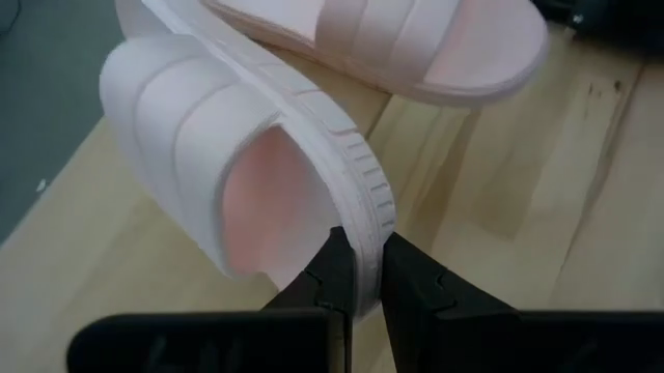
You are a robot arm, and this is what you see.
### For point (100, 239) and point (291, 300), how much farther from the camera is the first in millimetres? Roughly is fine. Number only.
166

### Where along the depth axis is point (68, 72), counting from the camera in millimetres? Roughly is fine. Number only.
1686

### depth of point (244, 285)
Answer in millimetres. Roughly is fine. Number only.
206

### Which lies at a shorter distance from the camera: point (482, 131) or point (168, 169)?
point (168, 169)

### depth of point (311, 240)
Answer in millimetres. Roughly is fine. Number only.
137

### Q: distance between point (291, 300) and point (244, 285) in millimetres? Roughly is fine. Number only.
156

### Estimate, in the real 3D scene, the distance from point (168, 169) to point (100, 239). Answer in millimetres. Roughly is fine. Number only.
165

